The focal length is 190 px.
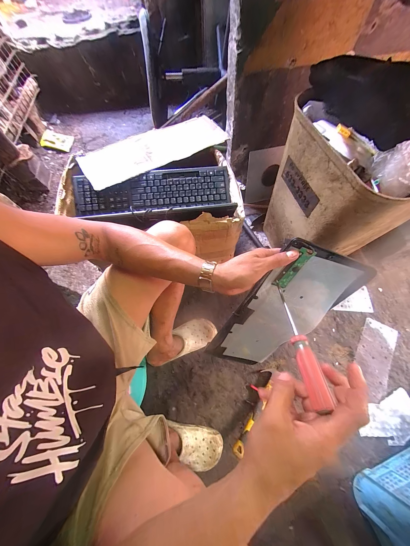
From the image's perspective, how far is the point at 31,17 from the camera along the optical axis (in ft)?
3.420

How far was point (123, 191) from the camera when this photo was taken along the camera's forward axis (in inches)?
21.79

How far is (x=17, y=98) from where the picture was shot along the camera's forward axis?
0.859m

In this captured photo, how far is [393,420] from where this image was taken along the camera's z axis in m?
0.631

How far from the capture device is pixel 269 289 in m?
0.363

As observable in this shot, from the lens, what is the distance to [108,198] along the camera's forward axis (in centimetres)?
54.9

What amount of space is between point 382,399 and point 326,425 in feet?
2.408

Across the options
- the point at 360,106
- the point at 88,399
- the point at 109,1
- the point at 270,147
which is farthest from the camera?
the point at 109,1

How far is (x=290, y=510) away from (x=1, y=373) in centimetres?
85.5

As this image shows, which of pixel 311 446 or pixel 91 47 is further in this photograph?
pixel 91 47

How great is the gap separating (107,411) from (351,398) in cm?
36.2

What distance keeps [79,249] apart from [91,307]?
0.185 meters

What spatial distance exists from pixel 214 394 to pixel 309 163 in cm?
75.9

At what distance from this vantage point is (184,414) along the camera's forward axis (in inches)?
25.43

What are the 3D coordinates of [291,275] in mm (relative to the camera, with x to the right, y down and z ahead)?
(153, 4, 340)

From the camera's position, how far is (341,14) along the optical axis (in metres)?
0.476

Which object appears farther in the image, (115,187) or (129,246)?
(115,187)

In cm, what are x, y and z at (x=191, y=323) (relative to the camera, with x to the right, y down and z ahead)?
(-5.1, 19.2, 73.7)

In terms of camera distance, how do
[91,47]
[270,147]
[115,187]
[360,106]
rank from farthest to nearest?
1. [91,47]
2. [270,147]
3. [115,187]
4. [360,106]

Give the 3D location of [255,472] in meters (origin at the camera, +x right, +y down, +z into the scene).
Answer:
(0.049, 0.192, 0.186)

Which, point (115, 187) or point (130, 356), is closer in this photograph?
point (130, 356)

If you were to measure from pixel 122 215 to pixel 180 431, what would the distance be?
0.634m

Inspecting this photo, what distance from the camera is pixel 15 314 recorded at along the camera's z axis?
0.753 ft
